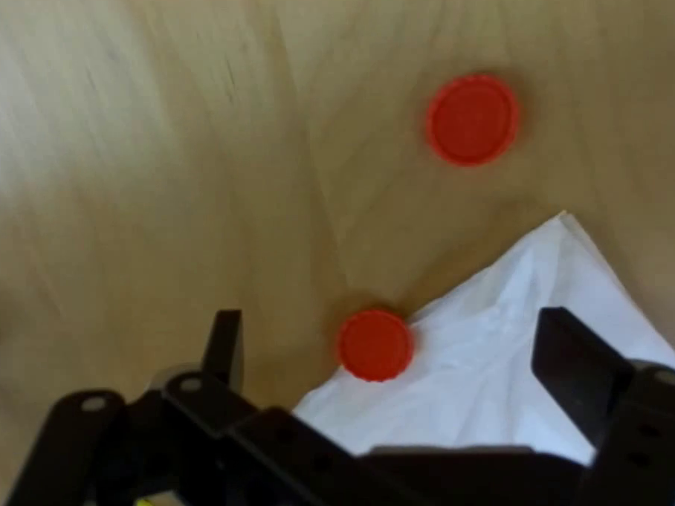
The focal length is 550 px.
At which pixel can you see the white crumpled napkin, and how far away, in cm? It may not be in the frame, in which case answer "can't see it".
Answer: (502, 382), 24.4 cm
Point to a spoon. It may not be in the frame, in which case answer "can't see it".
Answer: can't see it
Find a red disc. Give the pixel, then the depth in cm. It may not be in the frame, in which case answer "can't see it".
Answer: (375, 345), 22.9 cm
